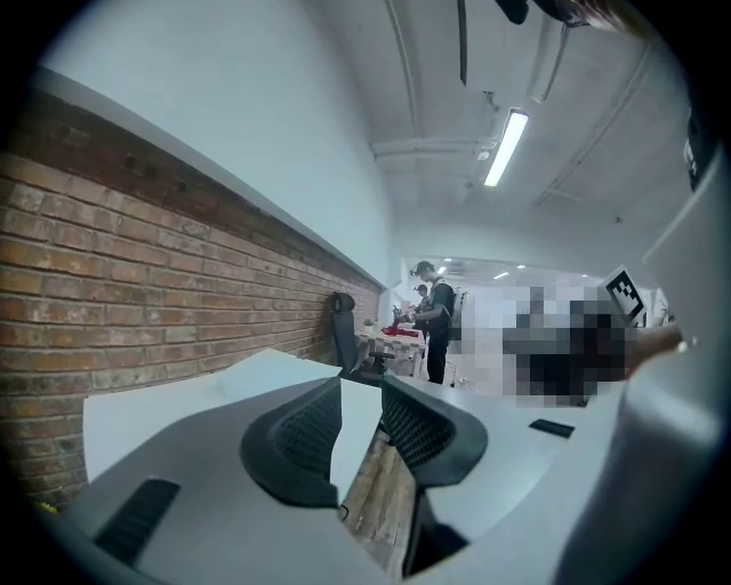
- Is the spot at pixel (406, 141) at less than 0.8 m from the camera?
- no
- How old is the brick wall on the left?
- The photo can't show how old the brick wall is.
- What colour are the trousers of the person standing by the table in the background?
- Black
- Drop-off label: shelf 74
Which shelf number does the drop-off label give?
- The drop-off label gives shelf 74.
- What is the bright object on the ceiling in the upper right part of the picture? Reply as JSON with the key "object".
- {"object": "ceiling light"}
